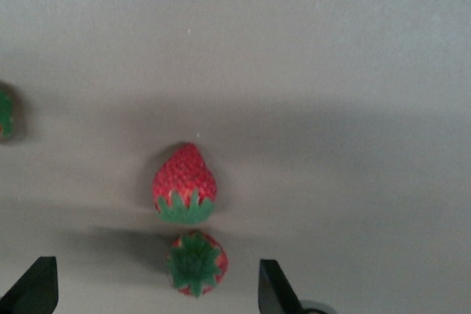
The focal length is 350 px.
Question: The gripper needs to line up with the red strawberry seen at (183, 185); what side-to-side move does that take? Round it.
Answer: 1 cm right, roughly.

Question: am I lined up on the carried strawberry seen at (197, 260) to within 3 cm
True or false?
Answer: True.

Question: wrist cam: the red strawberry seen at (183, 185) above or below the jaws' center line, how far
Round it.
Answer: 4 cm up.

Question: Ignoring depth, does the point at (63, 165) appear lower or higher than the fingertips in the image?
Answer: In the image, the point at (63, 165) appears higher than the fingertips.

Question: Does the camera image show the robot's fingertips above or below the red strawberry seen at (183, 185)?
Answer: In the camera image, the robot's fingertips are below the red strawberry seen at (183, 185).

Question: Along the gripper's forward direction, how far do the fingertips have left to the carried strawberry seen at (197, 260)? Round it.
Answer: 1 cm or so.

